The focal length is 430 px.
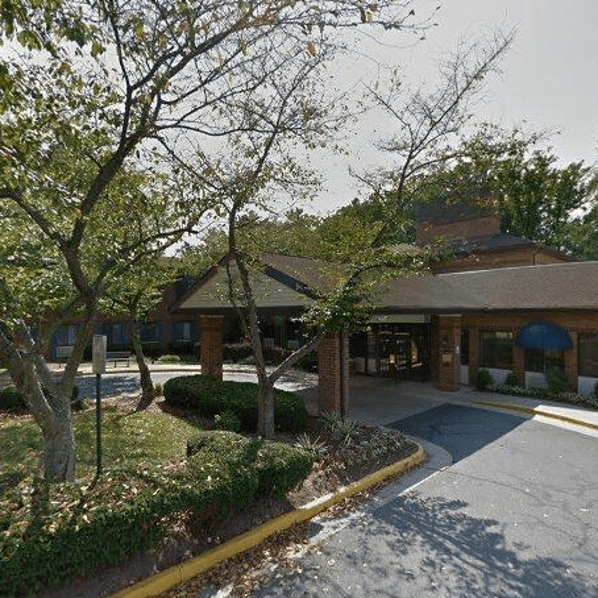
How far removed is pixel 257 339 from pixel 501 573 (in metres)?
6.00

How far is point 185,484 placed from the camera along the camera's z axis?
5138 millimetres

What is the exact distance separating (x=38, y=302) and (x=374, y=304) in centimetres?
816

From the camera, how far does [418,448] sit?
30.6ft

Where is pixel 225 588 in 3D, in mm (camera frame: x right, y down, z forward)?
(-837, 3287, 4697)

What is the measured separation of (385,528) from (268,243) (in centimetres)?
617

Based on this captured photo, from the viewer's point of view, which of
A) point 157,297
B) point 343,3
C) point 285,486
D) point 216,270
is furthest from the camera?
point 157,297

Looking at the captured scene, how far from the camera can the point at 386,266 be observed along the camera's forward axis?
9659 millimetres

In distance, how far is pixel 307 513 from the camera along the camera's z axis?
6361mm

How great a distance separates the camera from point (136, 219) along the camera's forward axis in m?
7.59

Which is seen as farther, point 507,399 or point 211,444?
point 507,399

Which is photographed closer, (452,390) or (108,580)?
(108,580)

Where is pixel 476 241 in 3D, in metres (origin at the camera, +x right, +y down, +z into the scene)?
(14.83, -4.78, 36.89)

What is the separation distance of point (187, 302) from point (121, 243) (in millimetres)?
7642

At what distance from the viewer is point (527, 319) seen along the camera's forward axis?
17.2 metres

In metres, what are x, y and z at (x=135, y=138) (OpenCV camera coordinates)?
(-2.15, -2.08, 5.54)

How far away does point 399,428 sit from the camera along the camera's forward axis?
11489 millimetres

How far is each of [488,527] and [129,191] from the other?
7690 millimetres

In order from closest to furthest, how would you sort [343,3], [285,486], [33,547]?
[33,547] → [343,3] → [285,486]

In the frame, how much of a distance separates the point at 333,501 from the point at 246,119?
6.45 m

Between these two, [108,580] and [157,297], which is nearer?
[108,580]

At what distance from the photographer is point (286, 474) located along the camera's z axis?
6.21m

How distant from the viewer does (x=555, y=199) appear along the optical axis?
151ft
